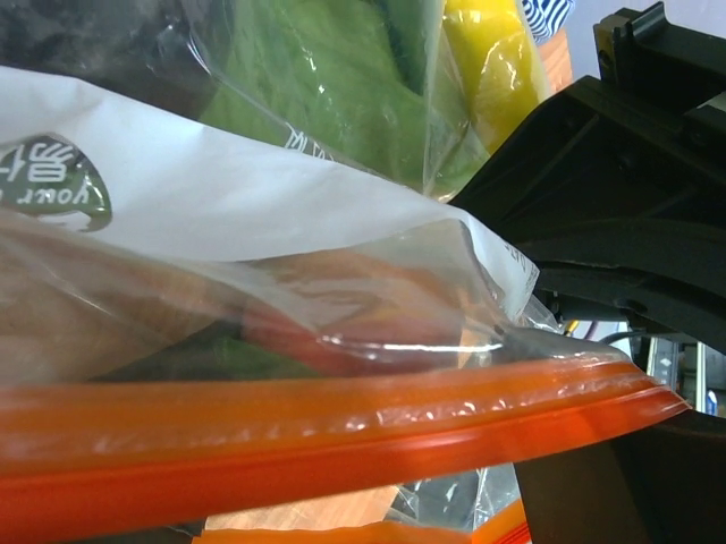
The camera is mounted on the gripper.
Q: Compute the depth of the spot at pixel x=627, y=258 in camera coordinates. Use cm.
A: 11.9
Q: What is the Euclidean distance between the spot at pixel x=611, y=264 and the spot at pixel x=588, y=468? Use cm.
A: 6.3
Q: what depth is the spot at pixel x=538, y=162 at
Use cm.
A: 15.8
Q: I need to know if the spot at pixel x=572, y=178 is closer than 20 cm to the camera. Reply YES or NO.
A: YES
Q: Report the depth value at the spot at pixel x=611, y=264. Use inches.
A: 4.9
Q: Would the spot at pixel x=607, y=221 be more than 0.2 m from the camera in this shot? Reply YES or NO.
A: NO
